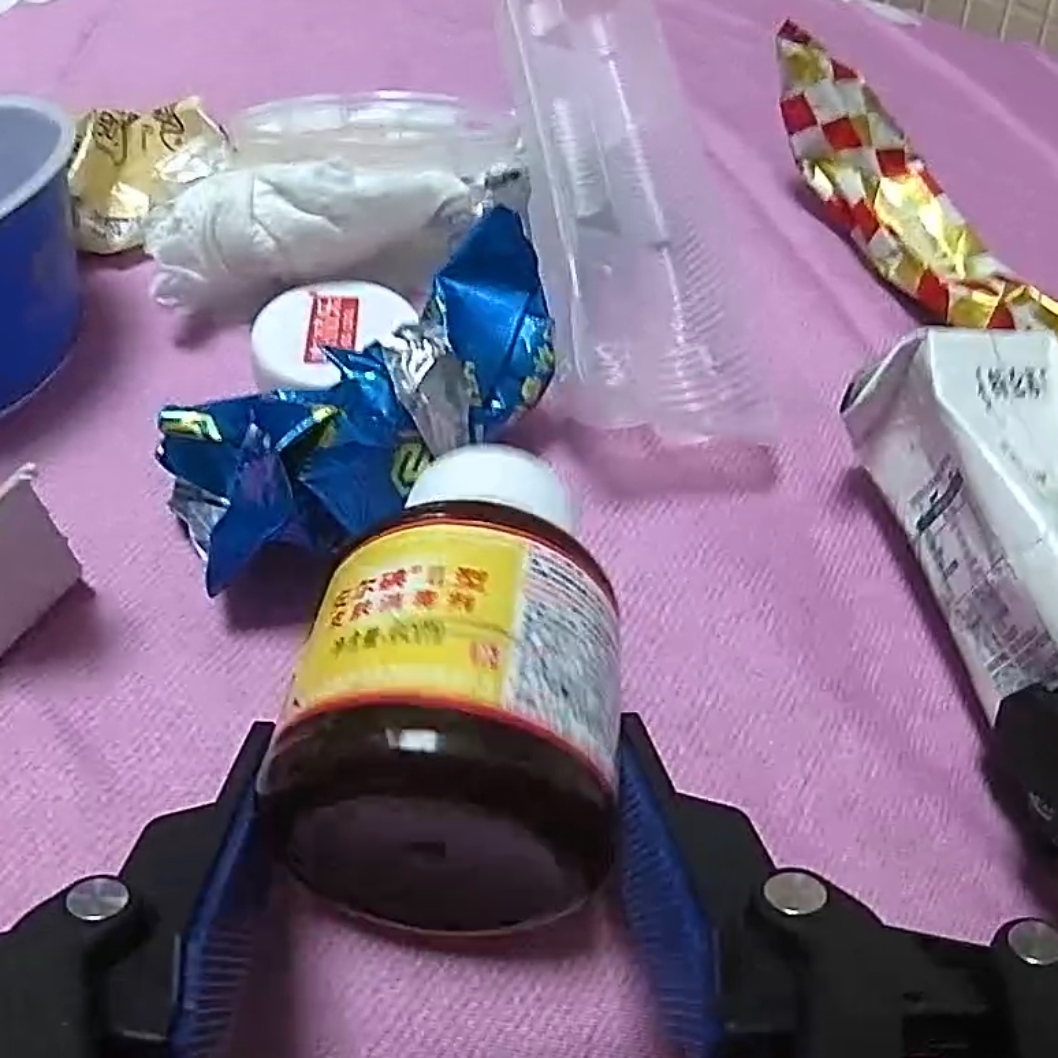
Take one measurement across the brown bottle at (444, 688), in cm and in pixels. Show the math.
Physical size ≈ 4.2 cm
Endpoints: (291, 685), (618, 693)
Size in pixels = √((618 − 291)² + (693 − 685)²) = 327 px
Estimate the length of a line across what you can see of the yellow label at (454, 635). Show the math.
Physical size ≈ 4.0 cm
Endpoints: (320, 608), (616, 668)
Size in pixels = √((616 − 320)² + (668 − 608)²) = 302 px
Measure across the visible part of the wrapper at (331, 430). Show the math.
Physical size ≈ 8.2 cm
Endpoints: (181, 523), (543, 301)
Size in pixels = √((543 − 181)² + (523 − 301)²) = 425 px
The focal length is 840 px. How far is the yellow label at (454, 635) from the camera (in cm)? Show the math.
Distance = focal length × physical size ÷ size in pixels = 840 × 4.0 ÷ 302 = 11.1 cm
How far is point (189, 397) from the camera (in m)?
0.172
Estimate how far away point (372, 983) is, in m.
0.105
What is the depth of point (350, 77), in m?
0.282
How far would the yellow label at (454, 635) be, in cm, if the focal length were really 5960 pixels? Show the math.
Distance = focal length × physical size ÷ size in pixels = 5960 × 4.0 ÷ 302 = 78.9 cm
